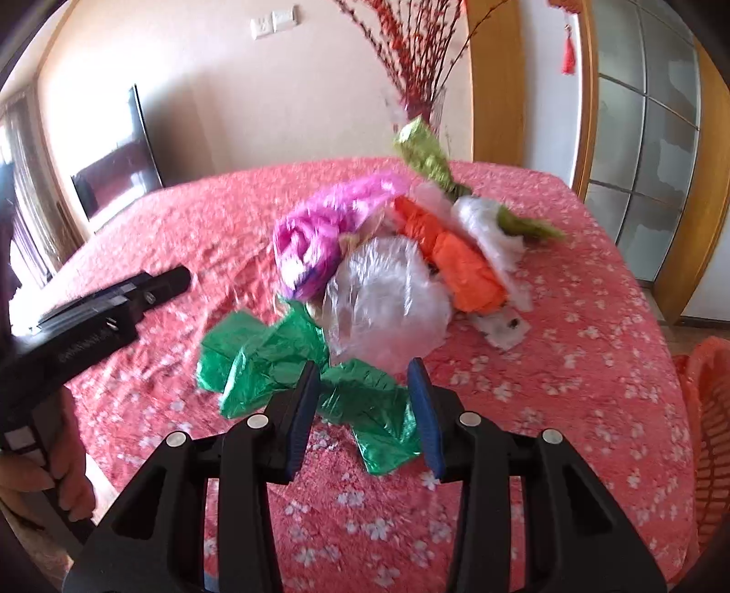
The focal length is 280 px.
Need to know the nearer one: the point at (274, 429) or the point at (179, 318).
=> the point at (274, 429)
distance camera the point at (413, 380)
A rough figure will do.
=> approximately 4 inches
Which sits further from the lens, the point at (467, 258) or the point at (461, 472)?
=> the point at (467, 258)
